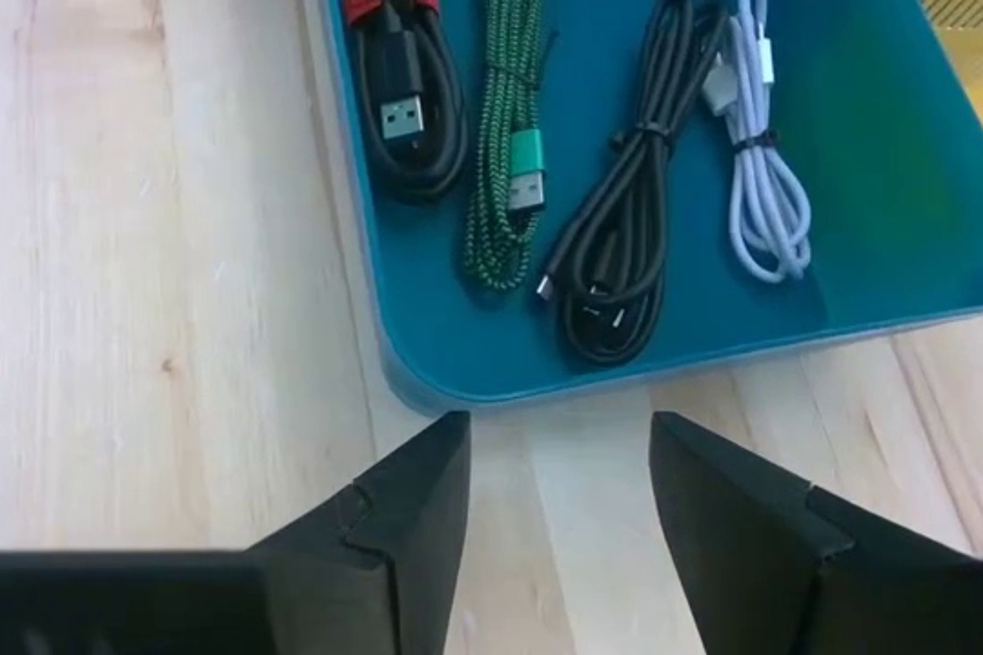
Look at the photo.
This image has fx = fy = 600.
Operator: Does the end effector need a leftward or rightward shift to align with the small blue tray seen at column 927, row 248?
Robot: right
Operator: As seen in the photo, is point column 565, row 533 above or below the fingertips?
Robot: below
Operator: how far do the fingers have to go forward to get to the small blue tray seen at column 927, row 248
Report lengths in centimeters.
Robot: 9.8 centimeters
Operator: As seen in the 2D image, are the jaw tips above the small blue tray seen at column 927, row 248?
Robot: no
